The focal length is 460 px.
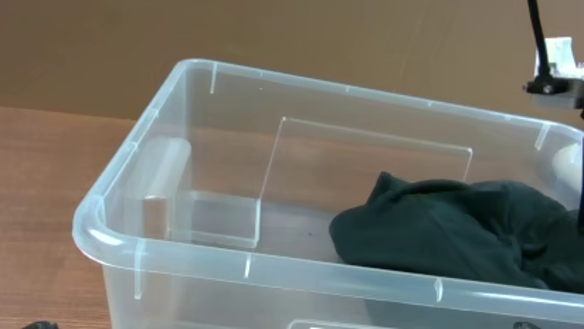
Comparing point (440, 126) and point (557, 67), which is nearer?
point (557, 67)

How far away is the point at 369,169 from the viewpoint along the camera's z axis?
0.46 meters

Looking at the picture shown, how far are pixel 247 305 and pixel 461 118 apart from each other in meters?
0.32

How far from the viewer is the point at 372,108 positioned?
0.43 meters

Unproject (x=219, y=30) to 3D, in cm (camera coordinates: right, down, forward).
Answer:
(-8.8, -16.0, 55.6)

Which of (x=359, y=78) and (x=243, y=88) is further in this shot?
(x=359, y=78)

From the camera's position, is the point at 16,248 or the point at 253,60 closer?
the point at 16,248

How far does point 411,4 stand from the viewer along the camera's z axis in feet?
1.88

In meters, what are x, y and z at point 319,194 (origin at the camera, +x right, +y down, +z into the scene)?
(0.028, 0.031, 0.466)

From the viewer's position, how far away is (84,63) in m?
0.55

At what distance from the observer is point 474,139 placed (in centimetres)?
45.3

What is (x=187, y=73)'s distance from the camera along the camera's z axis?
15.44 inches

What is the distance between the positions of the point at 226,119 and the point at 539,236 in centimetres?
28.7

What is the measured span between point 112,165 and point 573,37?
2.074ft

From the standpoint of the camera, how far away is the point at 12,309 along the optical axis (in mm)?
294

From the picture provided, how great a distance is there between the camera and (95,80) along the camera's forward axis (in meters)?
0.56

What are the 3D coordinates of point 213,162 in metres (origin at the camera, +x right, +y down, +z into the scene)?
(-0.075, -0.002, 0.438)

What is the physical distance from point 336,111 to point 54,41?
1.144 feet

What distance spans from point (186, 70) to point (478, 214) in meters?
0.28

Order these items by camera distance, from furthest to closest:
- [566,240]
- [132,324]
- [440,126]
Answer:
[440,126], [566,240], [132,324]

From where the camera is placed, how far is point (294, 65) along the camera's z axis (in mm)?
592

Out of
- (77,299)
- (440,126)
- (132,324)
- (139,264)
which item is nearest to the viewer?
(139,264)

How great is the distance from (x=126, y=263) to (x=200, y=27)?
42.9 cm
